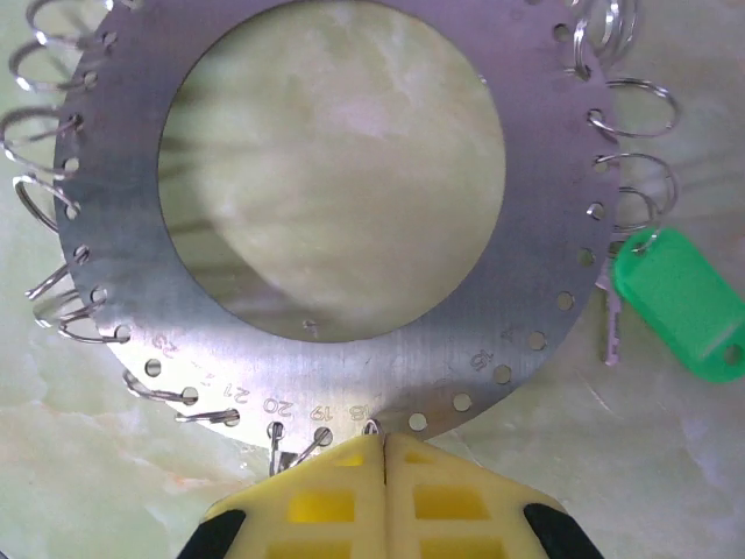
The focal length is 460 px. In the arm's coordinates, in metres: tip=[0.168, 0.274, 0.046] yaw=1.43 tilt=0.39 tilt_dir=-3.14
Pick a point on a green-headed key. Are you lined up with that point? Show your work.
Green-headed key: pixel (681, 305)
Where the gripper would land: (389, 412)
Offset right in the image ≈ 0.077 m
Offset up in the image ≈ 0.027 m
Image right, in the arm's axes = (cos(yaw), sin(yaw)) = (cos(1.43), sin(1.43)) = (0.140, 0.990)
Image up, in the arm's axes = (-sin(yaw), cos(yaw)) = (-0.990, 0.140)
Move = offset right * image right + offset up * image up = 0.077 * (0.140, 0.990) + 0.027 * (-0.990, 0.140) = (-0.016, 0.080) m
New position = tip + move = (0.168, 0.274) + (-0.016, 0.080) = (0.152, 0.354) m
Length of the move = sqrt((-0.016)^2 + 0.080^2) = 0.082 m
Lined up (within 0.02 m)? 0.082 >= 0.02, so no
